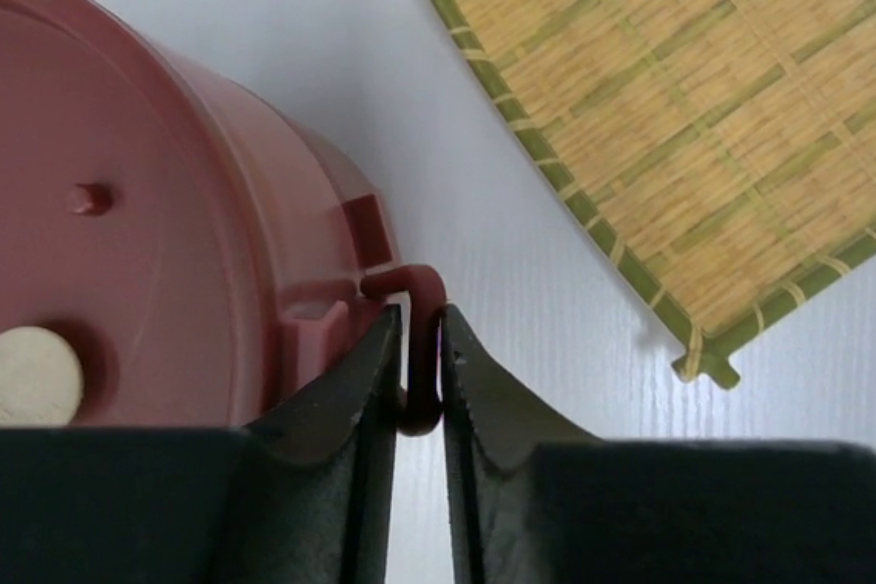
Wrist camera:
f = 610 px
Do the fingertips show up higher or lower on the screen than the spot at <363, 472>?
higher

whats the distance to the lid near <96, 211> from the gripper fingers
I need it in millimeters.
74 mm

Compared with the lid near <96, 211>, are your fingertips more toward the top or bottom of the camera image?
bottom

